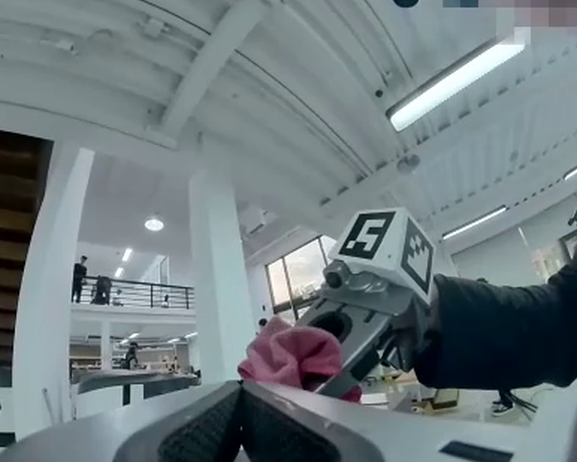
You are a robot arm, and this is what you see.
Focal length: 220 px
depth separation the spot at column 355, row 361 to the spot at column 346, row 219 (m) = 2.9
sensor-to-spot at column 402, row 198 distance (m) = 3.2
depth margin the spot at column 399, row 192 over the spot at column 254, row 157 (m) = 1.0
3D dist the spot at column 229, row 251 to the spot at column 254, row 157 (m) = 1.1
